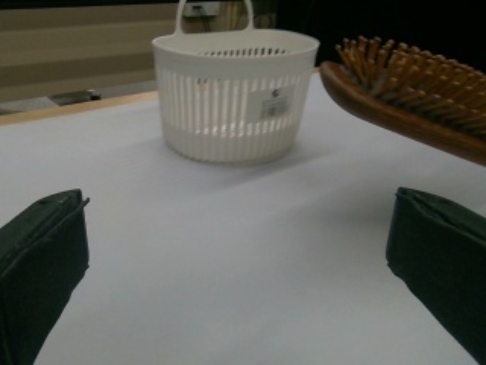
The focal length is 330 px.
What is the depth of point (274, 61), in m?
0.266
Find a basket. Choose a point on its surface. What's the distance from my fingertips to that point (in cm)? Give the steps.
Where the fingertips would meet: pixel (229, 204), depth ≈ 11.4 cm
Basket: pixel (233, 95), depth ≈ 27.4 cm
Forward = object depth - fingertip depth = 27.4 - 11.4 = 16.0 cm
Right of the fingertips ≈ 1.7 cm
Down from the fingertips ≈ -8.0 cm
Total distance = sqrt(forward^2 + right^2 + down^2) = sqrt(16.0^2 + 1.7^2 + (-8.0)^2) = 18.0 cm
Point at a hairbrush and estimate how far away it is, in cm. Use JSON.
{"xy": [427, 107], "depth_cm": 17.8}
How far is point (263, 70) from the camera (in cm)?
26.7
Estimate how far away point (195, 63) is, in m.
0.263
